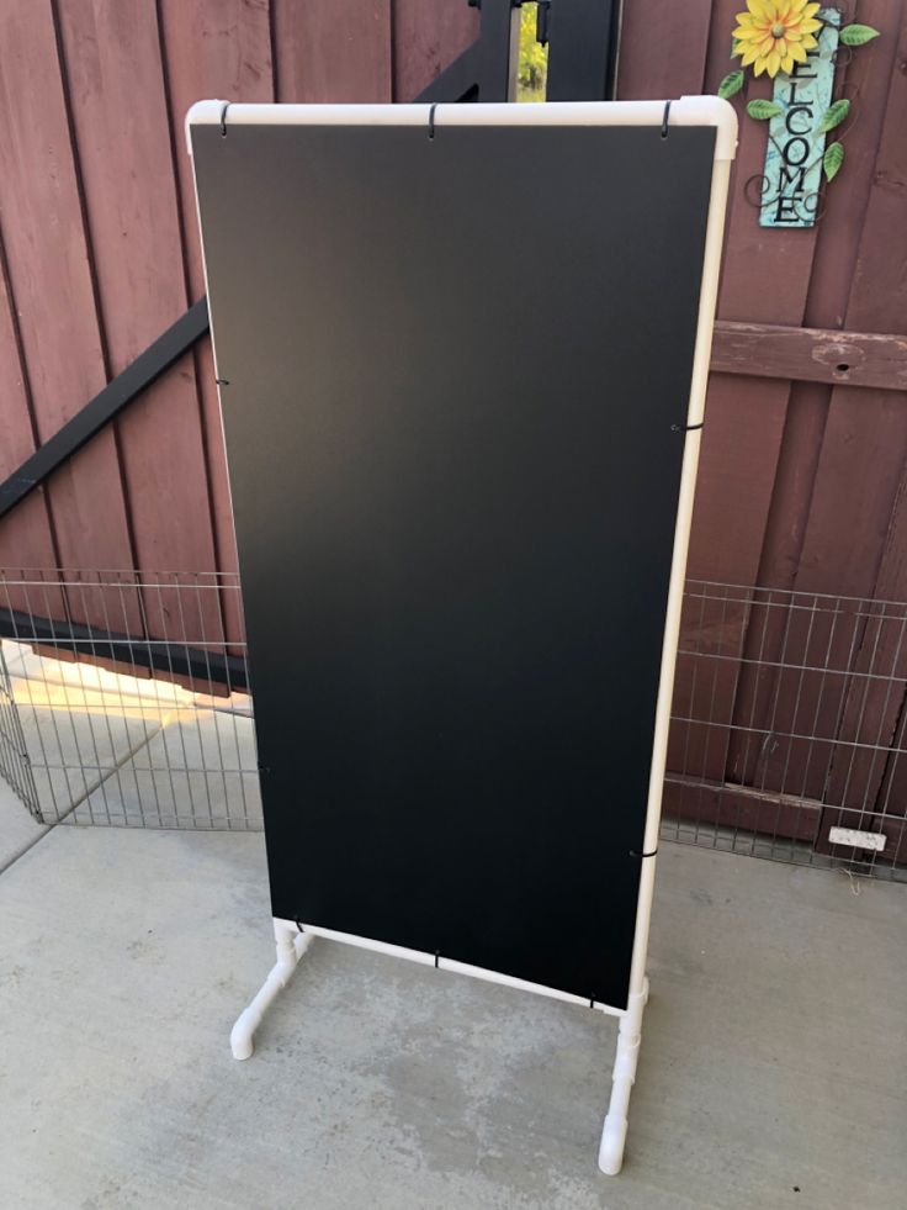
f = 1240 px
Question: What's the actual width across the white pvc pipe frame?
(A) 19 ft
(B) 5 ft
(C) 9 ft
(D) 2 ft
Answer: (D) 2 ft

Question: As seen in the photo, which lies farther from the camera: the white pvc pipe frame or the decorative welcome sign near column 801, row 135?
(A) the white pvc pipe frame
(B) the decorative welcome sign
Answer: (B) the decorative welcome sign

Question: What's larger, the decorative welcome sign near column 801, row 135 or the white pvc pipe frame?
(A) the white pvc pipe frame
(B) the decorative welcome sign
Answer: (A) the white pvc pipe frame

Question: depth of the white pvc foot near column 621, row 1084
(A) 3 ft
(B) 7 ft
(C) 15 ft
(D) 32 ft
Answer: (B) 7 ft

